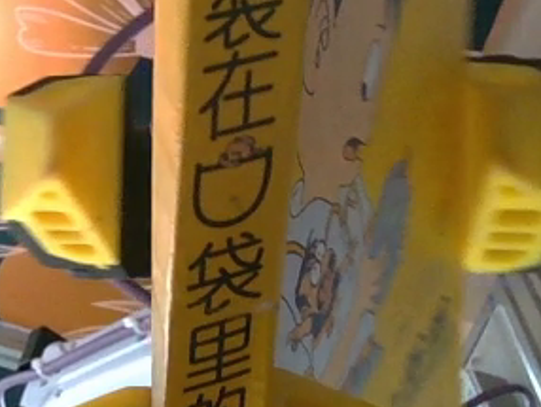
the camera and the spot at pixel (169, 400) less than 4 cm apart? no
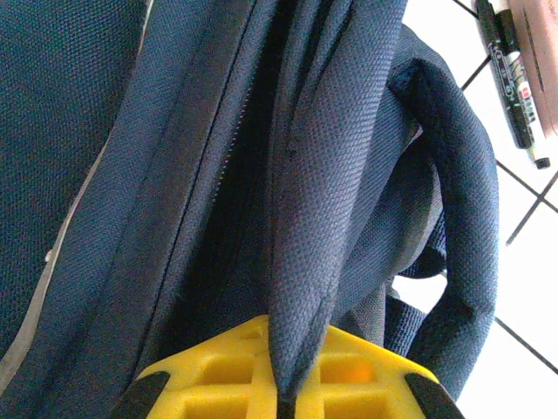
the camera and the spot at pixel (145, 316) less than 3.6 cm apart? no
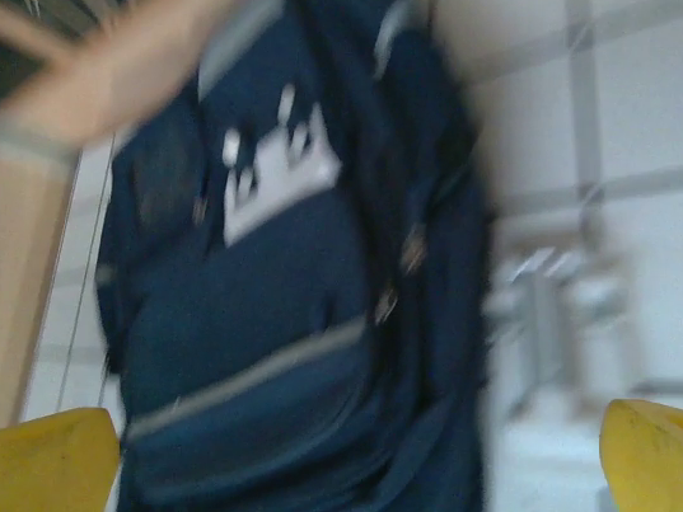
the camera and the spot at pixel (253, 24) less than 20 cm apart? no
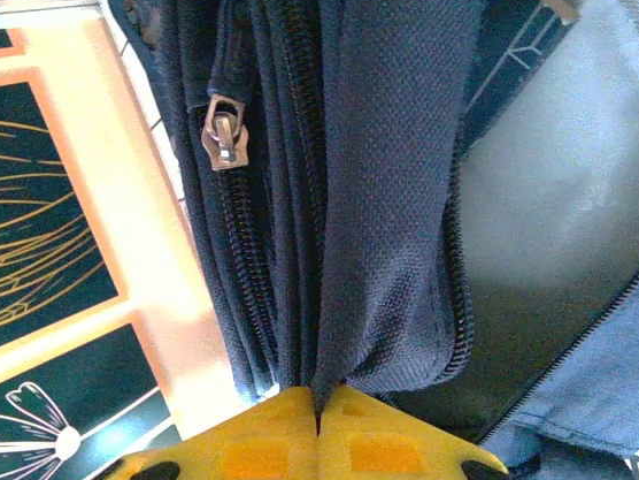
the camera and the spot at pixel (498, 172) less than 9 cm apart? no
